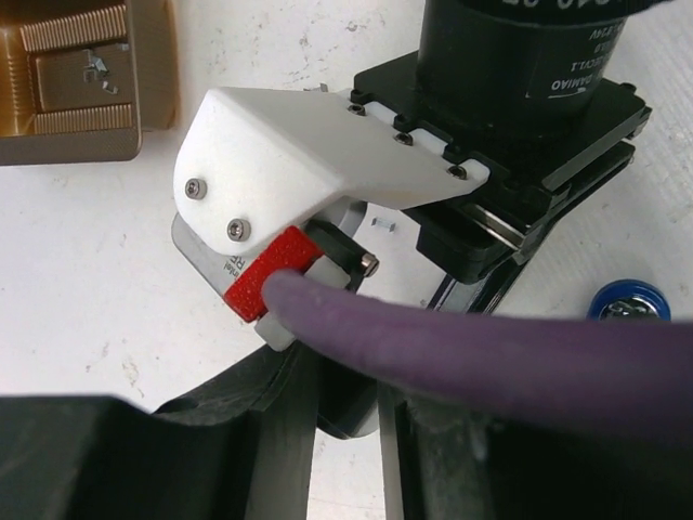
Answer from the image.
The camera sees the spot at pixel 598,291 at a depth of 25 centimetres.
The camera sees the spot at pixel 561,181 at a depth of 13 centimetres.
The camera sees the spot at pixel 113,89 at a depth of 37 centimetres.
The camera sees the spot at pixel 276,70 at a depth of 31 centimetres.
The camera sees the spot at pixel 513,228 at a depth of 13 centimetres.
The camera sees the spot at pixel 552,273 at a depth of 25 centimetres.
